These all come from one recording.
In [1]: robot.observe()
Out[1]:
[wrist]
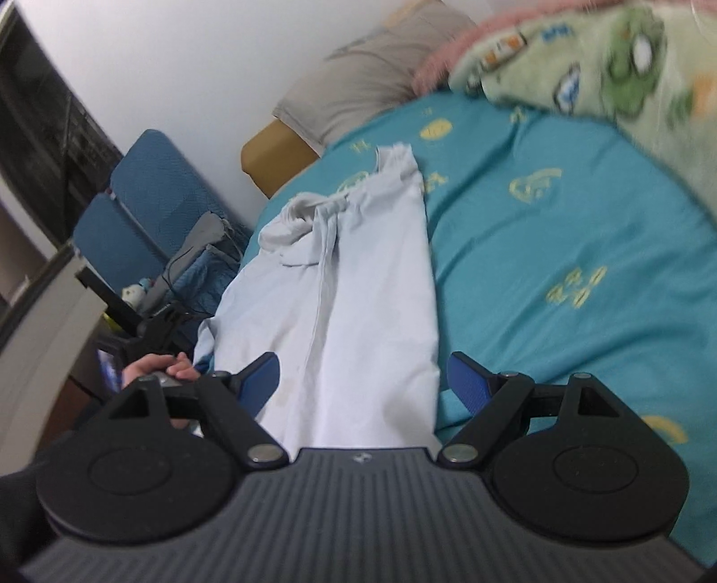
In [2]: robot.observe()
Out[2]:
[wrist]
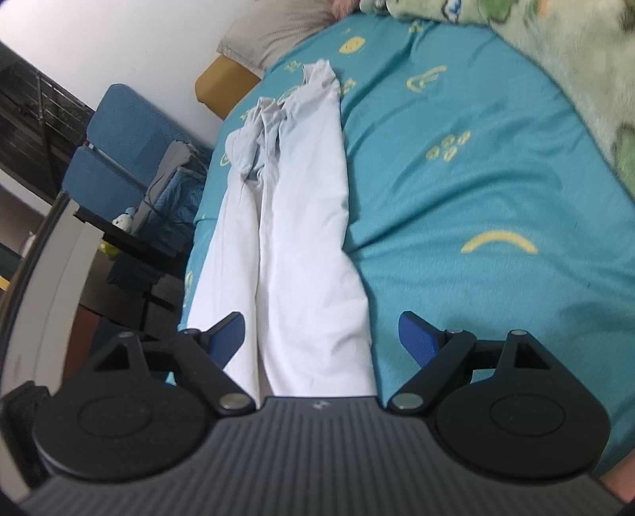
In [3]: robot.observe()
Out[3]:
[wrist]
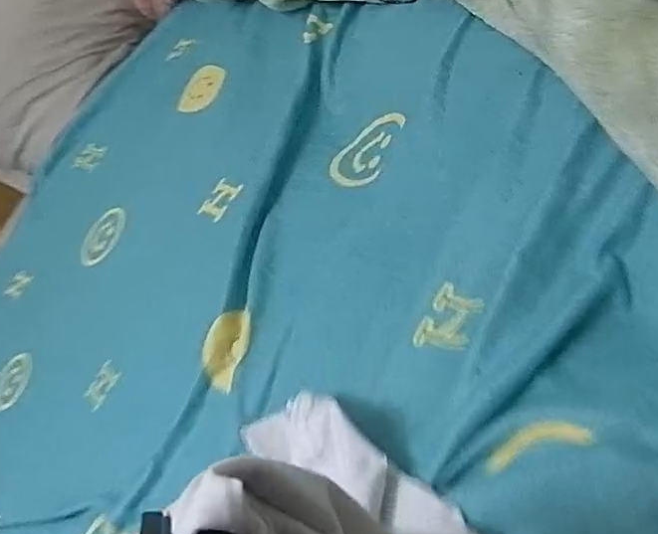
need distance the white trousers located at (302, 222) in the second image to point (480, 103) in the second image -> Estimated: 25 cm.
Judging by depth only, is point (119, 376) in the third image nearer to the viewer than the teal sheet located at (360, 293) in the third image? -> no
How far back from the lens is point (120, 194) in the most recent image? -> 81 cm, roughly.
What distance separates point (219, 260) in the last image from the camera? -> Looks like 60 cm.
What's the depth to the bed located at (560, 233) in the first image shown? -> Its depth is about 27 cm.
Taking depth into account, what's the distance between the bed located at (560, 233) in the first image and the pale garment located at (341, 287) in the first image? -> ~23 cm
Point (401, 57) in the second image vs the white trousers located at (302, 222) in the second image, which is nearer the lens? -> That's the white trousers located at (302, 222) in the second image.
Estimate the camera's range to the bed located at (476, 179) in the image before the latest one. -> About 22 cm from the camera.
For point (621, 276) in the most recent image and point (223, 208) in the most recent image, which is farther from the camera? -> Point (223, 208) in the most recent image sits farther back.
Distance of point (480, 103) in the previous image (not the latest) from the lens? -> Roughly 27 cm from the viewpoint.
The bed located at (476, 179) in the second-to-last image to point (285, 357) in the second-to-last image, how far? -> Somewhere around 23 cm.
